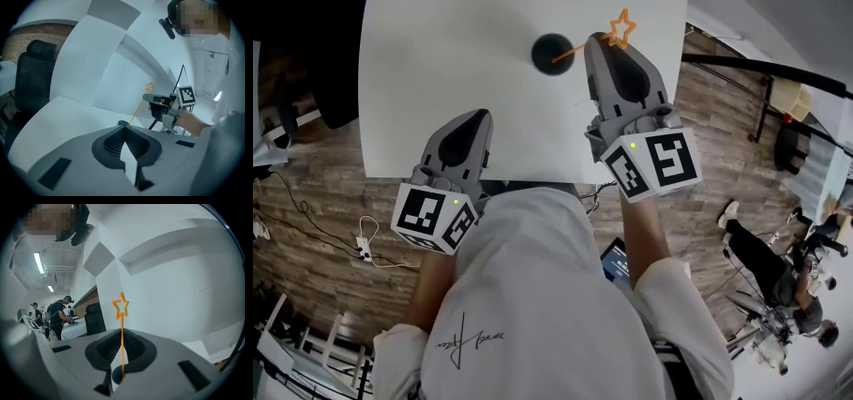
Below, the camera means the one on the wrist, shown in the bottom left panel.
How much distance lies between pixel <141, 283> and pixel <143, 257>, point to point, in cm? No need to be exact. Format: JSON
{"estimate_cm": 25}
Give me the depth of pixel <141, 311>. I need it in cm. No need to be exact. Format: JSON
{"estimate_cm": 55}
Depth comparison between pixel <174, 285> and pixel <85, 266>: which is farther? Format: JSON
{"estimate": "pixel <85, 266>"}
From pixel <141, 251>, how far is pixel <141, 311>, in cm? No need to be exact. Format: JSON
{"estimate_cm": 54}
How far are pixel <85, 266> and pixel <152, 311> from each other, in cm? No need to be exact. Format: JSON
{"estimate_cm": 87}
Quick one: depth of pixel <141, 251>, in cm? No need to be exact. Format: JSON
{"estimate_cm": 39}
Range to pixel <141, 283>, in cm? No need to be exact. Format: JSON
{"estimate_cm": 51}
